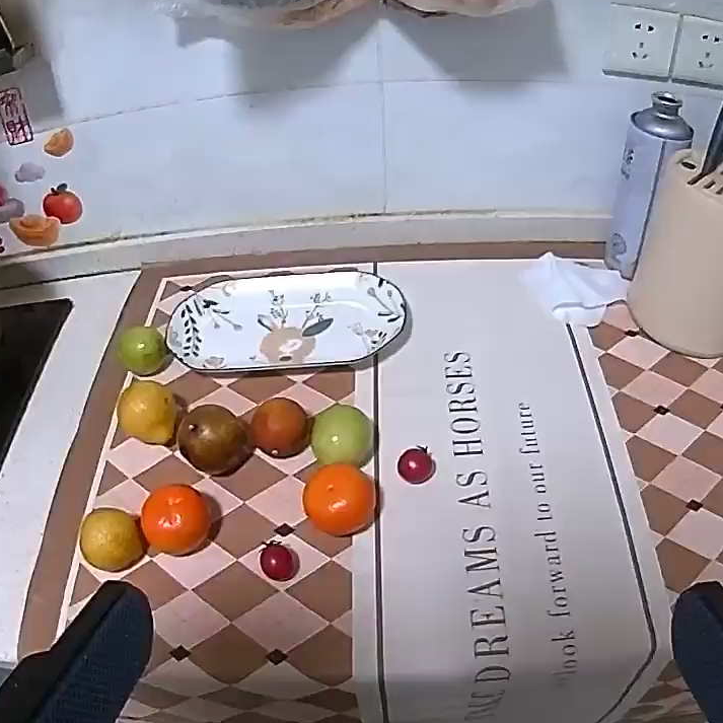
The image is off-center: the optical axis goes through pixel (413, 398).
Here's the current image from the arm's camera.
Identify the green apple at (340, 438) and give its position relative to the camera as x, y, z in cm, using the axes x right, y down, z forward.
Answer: -6.4, 2.7, 56.4
